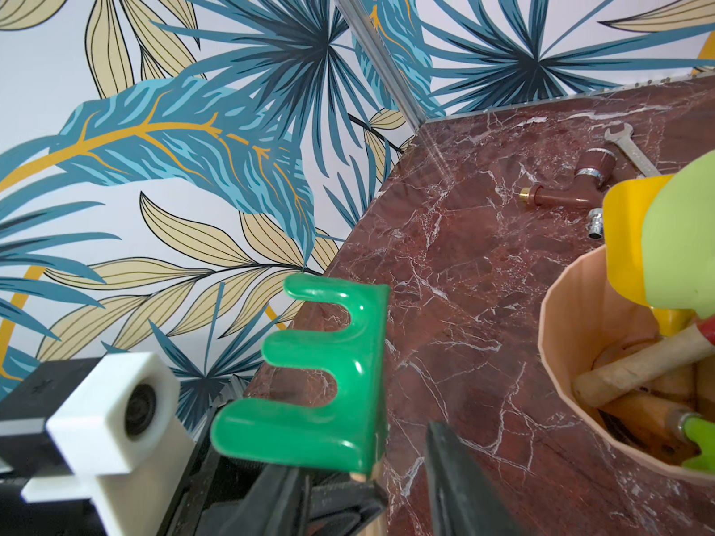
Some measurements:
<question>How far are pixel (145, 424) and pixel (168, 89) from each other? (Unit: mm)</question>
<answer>distance from pixel (145, 424) to pixel (168, 89) is roughly 552 mm</answer>
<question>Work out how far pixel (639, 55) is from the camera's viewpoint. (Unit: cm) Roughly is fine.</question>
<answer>The depth of pixel (639, 55) is 40 cm.</answer>
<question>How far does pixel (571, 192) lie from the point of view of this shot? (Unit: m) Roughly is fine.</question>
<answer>In this image, the depth of pixel (571, 192) is roughly 0.36 m.</answer>
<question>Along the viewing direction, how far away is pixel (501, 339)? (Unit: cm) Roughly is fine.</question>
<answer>Looking through the camera, pixel (501, 339) is about 35 cm away.</answer>
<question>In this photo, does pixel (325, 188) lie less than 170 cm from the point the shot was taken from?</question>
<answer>Yep</answer>
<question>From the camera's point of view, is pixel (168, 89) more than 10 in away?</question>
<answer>Yep</answer>
